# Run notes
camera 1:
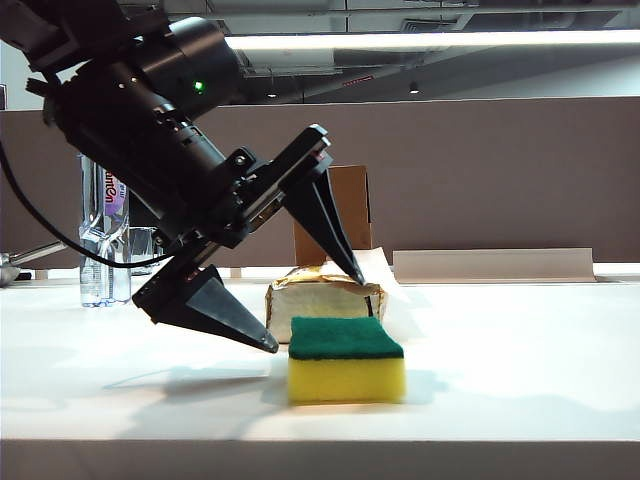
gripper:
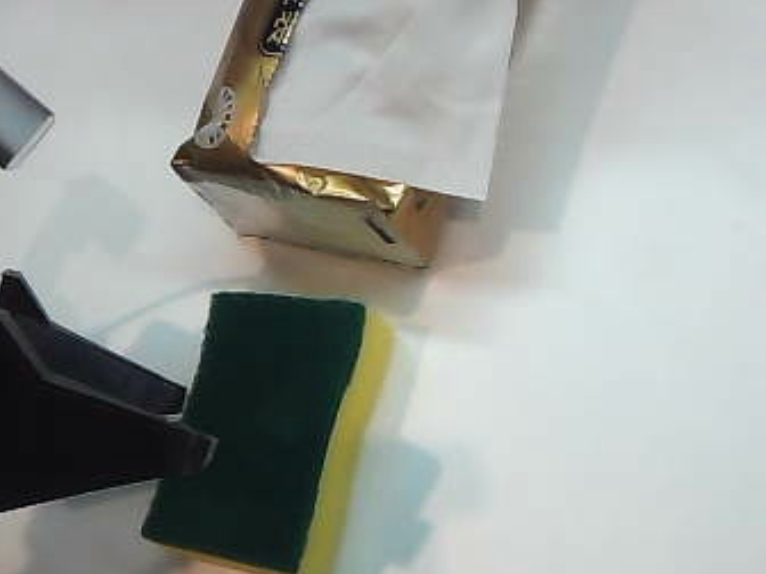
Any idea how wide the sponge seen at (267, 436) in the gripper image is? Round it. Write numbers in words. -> Seven centimetres
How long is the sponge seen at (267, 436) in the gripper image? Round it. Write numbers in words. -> Ten centimetres
